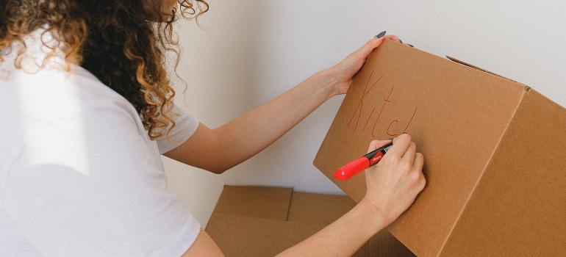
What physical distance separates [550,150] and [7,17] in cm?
60

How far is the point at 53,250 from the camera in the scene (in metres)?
0.49

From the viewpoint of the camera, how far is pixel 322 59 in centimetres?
98

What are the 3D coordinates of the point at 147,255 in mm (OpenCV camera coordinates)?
(-137, 129, 494)

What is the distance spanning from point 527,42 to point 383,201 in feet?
1.45

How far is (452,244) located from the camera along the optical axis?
1.84ft

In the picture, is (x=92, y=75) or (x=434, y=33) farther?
(x=434, y=33)

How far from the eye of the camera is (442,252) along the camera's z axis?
56 cm

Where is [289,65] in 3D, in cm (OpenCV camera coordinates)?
(1, -13, 100)

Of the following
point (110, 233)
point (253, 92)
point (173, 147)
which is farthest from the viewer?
point (253, 92)

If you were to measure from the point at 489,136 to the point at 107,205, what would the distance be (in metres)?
0.41

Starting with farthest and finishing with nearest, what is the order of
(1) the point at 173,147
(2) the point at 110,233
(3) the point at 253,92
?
(3) the point at 253,92 → (1) the point at 173,147 → (2) the point at 110,233

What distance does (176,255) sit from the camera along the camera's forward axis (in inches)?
20.3

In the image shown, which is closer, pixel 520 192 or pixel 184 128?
pixel 520 192

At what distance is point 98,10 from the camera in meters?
0.52

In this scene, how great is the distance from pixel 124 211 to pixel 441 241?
0.35 m

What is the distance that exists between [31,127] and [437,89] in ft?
1.56

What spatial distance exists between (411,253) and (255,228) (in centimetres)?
30

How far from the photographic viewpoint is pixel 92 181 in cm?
47

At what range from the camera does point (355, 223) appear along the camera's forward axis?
2.07 feet

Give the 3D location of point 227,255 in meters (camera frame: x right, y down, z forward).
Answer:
(-0.10, 0.23, 0.88)

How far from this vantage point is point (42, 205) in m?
0.46
